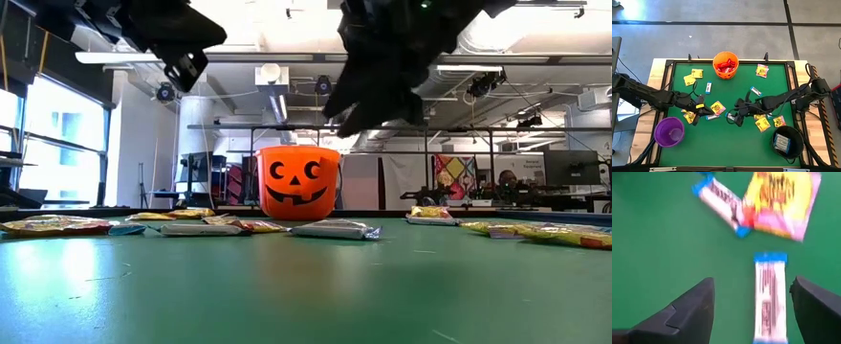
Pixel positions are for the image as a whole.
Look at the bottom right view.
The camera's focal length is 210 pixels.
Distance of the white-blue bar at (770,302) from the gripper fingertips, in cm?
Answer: 9.5 cm
